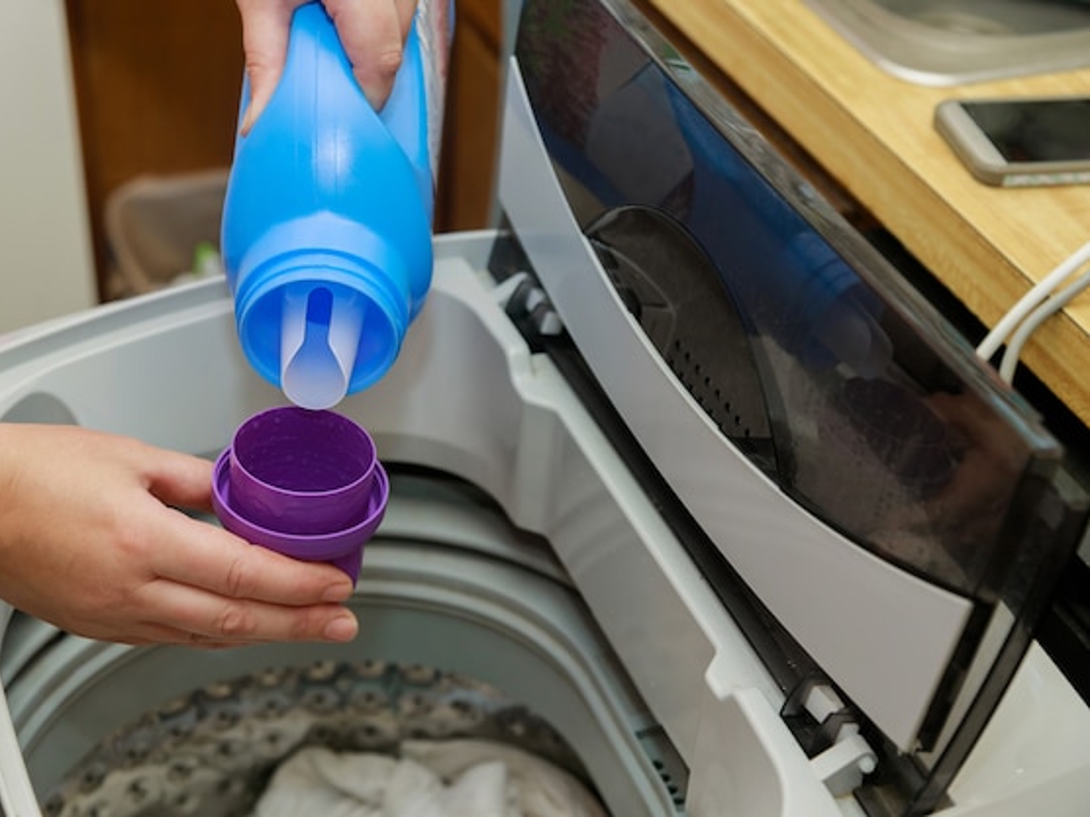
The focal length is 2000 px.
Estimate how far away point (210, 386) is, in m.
0.948
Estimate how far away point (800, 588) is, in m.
0.752
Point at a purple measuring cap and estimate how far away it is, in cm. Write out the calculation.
Position in the image: (302, 486)
Edge pixels: (222, 453), (381, 518)
Size in pixels = √((381 − 222)² + (518 − 453)²) = 172 px
Actual size ≈ 6.8 cm
Distance = focal length × actual size ÷ size in pixels = 2000 × 6.8 ÷ 172 = 79.1 cm
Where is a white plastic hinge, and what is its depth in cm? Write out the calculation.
Position in the image: (843, 747)
Edge pixels: (820, 686), (851, 790)
Size in pixels = √((851 − 820)² + (790 − 686)²) = 109 px
Actual size ≈ 4.1 cm
Distance = focal length × actual size ÷ size in pixels = 2000 × 4.1 ÷ 109 = 75.2 cm
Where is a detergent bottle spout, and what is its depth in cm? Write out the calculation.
Position in the image: (318, 343)
Edge pixels: (312, 408), (324, 287)
Size in pixels = √((324 − 312)² + (408 − 287)²) = 122 px
Actual size ≈ 4.8 cm
Distance = focal length × actual size ÷ size in pixels = 2000 × 4.8 ÷ 122 = 78.7 cm
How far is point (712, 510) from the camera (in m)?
0.801
